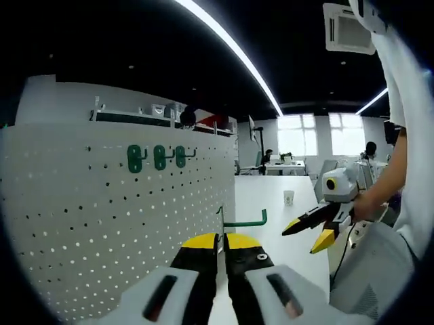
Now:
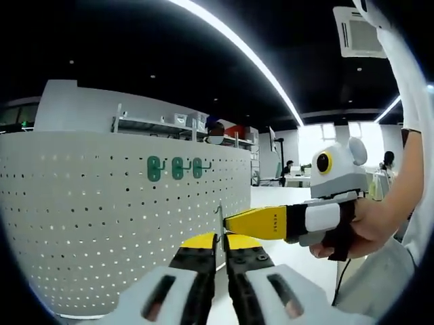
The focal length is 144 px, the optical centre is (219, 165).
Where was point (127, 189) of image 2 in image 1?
[107, 184]
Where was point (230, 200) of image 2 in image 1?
[215, 189]
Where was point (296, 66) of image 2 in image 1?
[278, 57]
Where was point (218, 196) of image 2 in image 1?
[203, 185]
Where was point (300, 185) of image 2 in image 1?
[280, 173]
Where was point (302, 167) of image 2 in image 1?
[282, 156]
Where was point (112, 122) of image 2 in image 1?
[90, 116]
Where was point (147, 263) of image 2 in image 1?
[136, 263]
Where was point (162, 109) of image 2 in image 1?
[139, 101]
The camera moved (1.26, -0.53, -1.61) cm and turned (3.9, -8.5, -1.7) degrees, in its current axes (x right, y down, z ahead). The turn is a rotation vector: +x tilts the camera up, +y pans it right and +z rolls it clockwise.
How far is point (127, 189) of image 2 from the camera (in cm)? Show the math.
Same point in image 1: (107, 184)
Lens distortion: too large to triangulate
Depth by eye ≈ 19.7 cm
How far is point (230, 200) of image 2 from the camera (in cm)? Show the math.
Same point in image 1: (215, 189)
Lens distortion: small
Without the rotation = (215, 189) rotated by (-3.9, 8.5, 1.7) degrees = (236, 200)
Shift in x = 236 - 230 = 6 px, too small to triangulate
Depth by eye ≈ 40.8 cm
